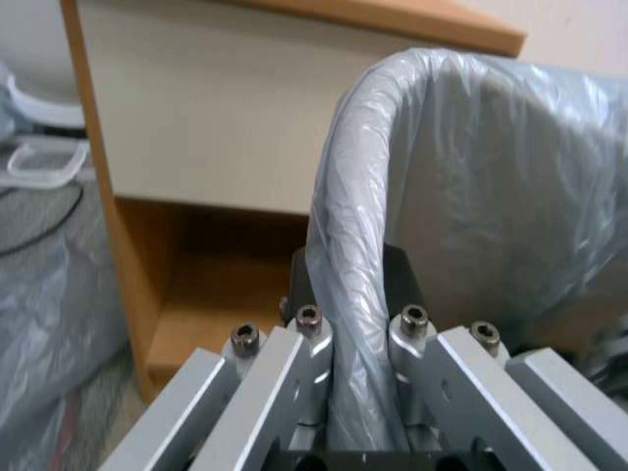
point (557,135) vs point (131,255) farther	point (131,255)
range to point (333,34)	26.3 cm
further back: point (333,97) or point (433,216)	point (333,97)
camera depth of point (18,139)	80.9 cm
